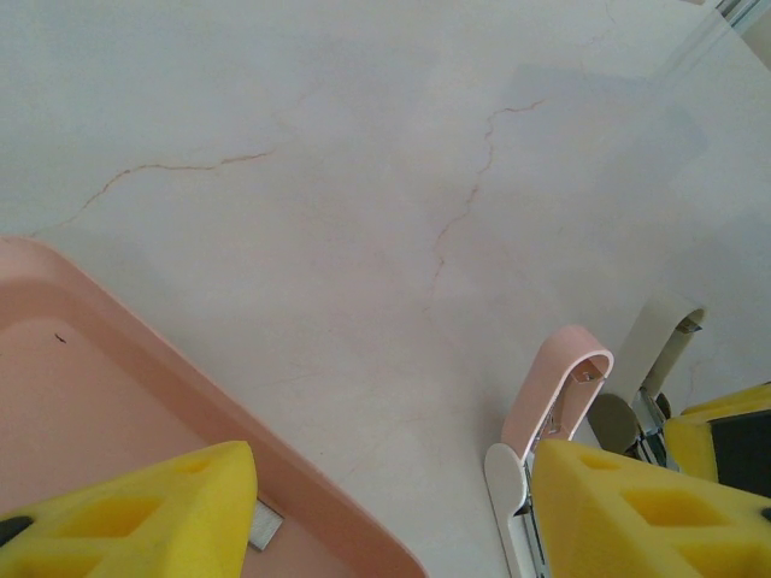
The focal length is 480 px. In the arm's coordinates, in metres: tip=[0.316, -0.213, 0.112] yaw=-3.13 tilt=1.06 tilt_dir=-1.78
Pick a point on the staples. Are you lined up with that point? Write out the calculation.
Staples: pixel (265, 528)
Going straight down, the gripper lands at: (323, 507)
Gap right in the picture ≈ -0.012 m
Gap up in the picture ≈ -0.003 m
Picture right, in the arm's axes = (cos(yaw), sin(yaw)) = (cos(-3.13), sin(-3.13)) = (-1.000, -0.012)
Picture up, in the arm's axes = (-sin(yaw), cos(yaw)) = (0.012, -1.000)
Move = gap right * picture right + gap up * picture up = -0.012 * (-1.000, -0.012) + (-0.003) * (0.012, -1.000) = (0.012, 0.003) m
New position = tip + move = (0.316, -0.213) + (0.012, 0.003) = (0.328, -0.210) m
Length of the move = sqrt(0.012^2 + 0.003^2) = 0.012 m
Lined up (within 0.02 m)? 0.012 < 0.02, so yes
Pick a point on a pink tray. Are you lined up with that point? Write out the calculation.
Pink tray: pixel (84, 397)
Going straight down, the gripper lands at: (323, 507)
Gap right in the picture ≈ -0.079 m
Gap up in the picture ≈ 0.036 m
Picture right, in the arm's axes = (cos(yaw), sin(yaw)) = (cos(-3.13), sin(-3.13)) = (-1.000, -0.012)
Picture up, in the arm's axes = (-sin(yaw), cos(yaw)) = (0.012, -1.000)
Move = gap right * picture right + gap up * picture up = -0.079 * (-1.000, -0.012) + 0.036 * (0.012, -1.000) = (0.079, -0.035) m
New position = tip + move = (0.316, -0.213) + (0.079, -0.035) = (0.395, -0.248) m
Length of the move = sqrt(0.079^2 + (-0.035)^2) = 0.086 m
Lined up (within 0.02 m)? 0.086 >= 0.02, so no
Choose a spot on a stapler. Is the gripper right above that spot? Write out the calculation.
Stapler: pixel (552, 402)
Going straight down, the gripper lands at: (323, 507)
Gap right in the picture ≈ 0.077 m
Gap up in the picture ≈ 0.035 m
Picture right, in the arm's axes = (cos(yaw), sin(yaw)) = (cos(-3.13), sin(-3.13)) = (-1.000, -0.012)
Picture up, in the arm's axes = (-sin(yaw), cos(yaw)) = (0.012, -1.000)
Move = gap right * picture right + gap up * picture up = 0.077 * (-1.000, -0.012) + 0.035 * (0.012, -1.000) = (-0.077, -0.036) m
New position = tip + move = (0.316, -0.213) + (-0.077, -0.036) = (0.239, -0.249) m
Length of the move = sqrt((-0.077)^2 + (-0.036)^2) = 0.085 m
Lined up (within 0.02 m)? 0.085 >= 0.02, so no
